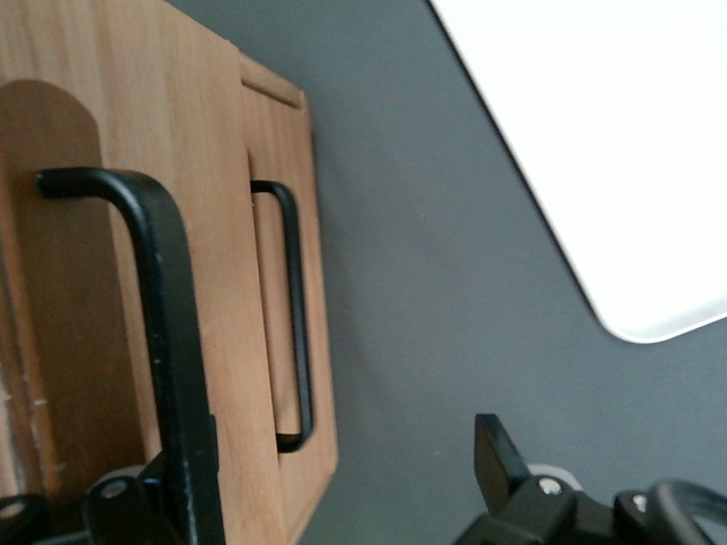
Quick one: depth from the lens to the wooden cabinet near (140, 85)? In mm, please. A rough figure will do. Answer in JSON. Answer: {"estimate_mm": 154}
